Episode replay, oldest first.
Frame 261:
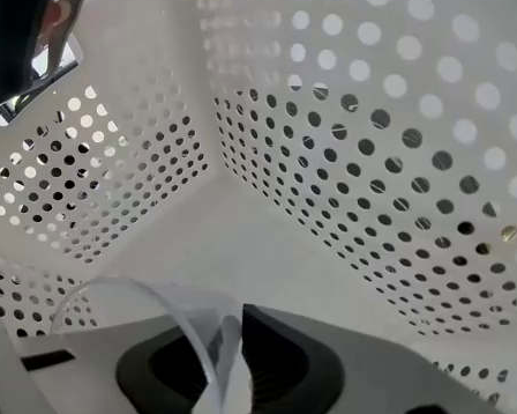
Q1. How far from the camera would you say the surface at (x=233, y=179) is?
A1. The z-distance from the camera to the surface at (x=233, y=179) is 23.9 cm.

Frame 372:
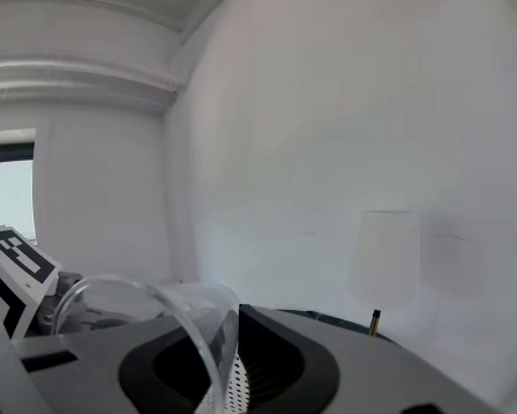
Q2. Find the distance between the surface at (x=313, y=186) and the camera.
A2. The distance from the camera to the surface at (x=313, y=186) is 57.7 cm.

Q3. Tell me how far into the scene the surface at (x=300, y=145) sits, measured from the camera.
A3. From the lens, the surface at (x=300, y=145) is about 59.6 cm away.

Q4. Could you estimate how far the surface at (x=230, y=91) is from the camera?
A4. The estimated depth of the surface at (x=230, y=91) from the camera is 80.3 cm.

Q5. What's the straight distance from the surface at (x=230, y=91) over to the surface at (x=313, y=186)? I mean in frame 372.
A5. The surface at (x=230, y=91) and the surface at (x=313, y=186) sit about 65.4 cm from each other.

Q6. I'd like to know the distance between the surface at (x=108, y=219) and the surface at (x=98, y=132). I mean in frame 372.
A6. The surface at (x=108, y=219) and the surface at (x=98, y=132) are 71.9 cm apart.

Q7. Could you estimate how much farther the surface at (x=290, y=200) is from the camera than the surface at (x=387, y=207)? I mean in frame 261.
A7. From the viewpoint, the surface at (x=290, y=200) is farther than the surface at (x=387, y=207) by approximately 7.8 cm.

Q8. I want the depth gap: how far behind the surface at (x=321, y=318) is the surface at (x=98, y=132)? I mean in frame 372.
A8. From the viewpoint, the surface at (x=98, y=132) is farther than the surface at (x=321, y=318) by approximately 49.1 cm.

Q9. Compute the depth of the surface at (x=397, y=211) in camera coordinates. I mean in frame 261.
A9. The range from the camera to the surface at (x=397, y=211) is 9.9 cm.

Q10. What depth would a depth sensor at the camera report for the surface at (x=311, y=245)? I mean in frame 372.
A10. The camera depth at the surface at (x=311, y=245) is 58.9 cm.

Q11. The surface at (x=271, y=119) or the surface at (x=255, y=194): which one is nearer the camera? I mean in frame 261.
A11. Of the surface at (x=271, y=119) and the surface at (x=255, y=194), nearest the camera position is the surface at (x=271, y=119).

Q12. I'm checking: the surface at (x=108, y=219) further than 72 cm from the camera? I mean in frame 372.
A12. Yes

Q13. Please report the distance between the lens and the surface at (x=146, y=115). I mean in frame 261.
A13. From the lens, the surface at (x=146, y=115) is about 13.5 cm away.

